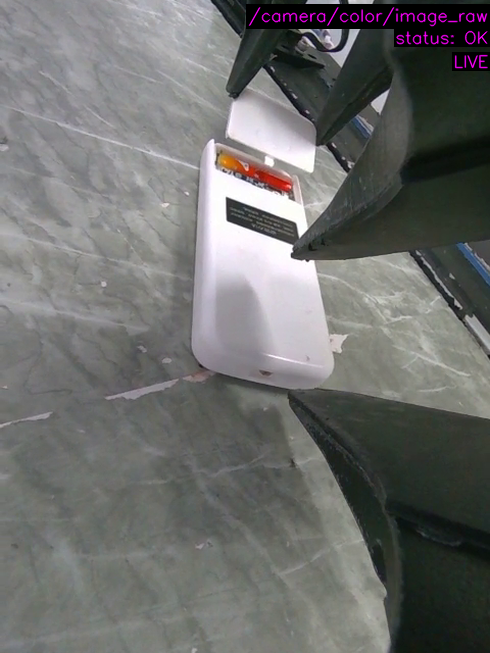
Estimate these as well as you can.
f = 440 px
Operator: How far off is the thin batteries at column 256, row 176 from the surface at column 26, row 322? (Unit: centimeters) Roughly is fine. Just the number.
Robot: 13
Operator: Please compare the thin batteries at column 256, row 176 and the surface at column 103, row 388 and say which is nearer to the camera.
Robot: surface at column 103, row 388
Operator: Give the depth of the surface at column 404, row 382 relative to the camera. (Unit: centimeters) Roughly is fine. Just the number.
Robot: 21
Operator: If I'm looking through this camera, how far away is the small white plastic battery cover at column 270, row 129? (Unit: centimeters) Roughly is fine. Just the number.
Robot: 22
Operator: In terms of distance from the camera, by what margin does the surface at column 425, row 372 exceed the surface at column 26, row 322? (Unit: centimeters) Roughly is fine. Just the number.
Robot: 8
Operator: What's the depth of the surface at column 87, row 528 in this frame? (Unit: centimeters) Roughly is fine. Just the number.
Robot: 11
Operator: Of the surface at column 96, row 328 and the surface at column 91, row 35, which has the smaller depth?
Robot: surface at column 96, row 328
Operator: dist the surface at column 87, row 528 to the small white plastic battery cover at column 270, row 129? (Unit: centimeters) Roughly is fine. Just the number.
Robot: 19
